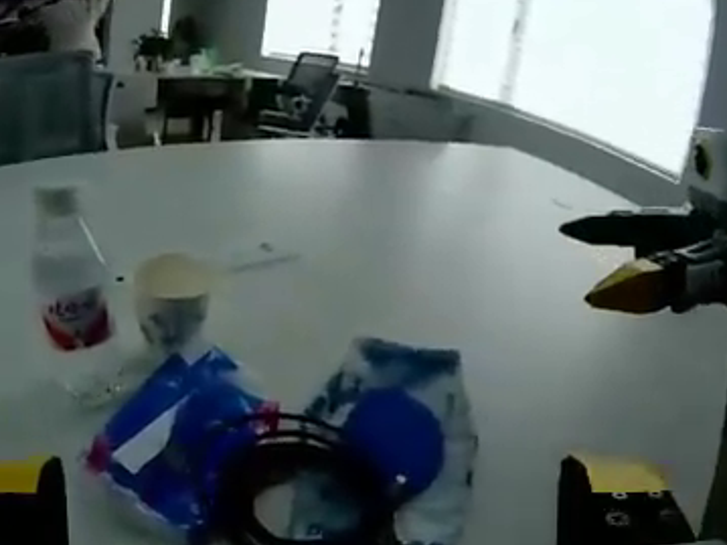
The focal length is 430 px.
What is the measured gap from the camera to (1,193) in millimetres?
596

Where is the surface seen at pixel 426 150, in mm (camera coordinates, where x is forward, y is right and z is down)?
(1106, 170, -323)

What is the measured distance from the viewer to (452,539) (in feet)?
0.802

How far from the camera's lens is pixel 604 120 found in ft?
5.932

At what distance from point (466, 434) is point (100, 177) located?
2.515ft

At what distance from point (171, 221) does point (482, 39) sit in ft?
7.753

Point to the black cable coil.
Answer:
(298, 487)

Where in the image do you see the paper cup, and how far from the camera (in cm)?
(175,304), 31.4 cm

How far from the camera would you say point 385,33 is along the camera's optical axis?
8.986ft

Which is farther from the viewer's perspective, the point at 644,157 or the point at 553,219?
the point at 644,157

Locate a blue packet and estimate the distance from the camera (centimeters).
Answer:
(169, 436), 24.3 centimeters

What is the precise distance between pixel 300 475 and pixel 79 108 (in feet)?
3.847

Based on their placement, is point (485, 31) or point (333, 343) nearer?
point (333, 343)

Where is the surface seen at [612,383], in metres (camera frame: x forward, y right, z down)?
(0.407, 0.278, 0.124)

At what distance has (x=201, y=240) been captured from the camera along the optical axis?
54.2cm

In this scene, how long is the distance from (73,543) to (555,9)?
8.488 feet

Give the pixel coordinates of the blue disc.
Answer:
(404, 428)

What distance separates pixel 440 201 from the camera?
78.6 cm

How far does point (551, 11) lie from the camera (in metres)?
1.839

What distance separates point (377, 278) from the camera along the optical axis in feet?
1.719

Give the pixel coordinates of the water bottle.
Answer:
[69,310]

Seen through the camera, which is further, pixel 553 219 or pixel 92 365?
pixel 553 219
